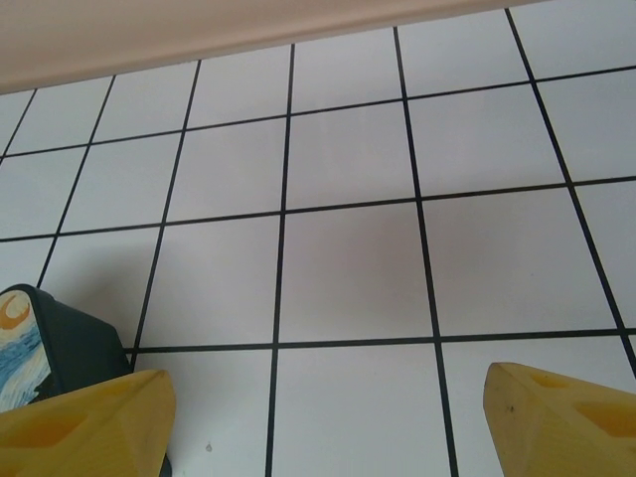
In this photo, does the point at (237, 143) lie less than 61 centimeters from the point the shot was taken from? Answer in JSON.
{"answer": true}
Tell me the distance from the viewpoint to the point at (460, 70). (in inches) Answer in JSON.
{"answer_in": 13.0}
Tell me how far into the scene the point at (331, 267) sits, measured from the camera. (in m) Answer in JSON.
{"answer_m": 0.268}
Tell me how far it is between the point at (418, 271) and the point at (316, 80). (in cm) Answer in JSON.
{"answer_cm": 20.6}
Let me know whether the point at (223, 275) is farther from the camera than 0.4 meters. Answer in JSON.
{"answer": false}
